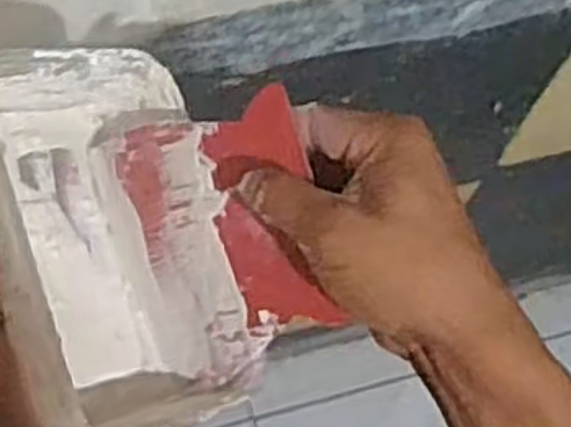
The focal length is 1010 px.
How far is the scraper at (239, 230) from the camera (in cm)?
45.3
